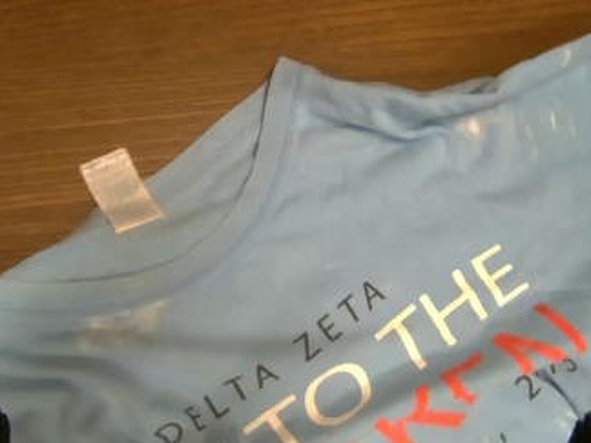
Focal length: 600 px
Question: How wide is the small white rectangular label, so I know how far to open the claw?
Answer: 2.7 centimeters.

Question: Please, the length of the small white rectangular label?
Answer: 4.4 centimeters.

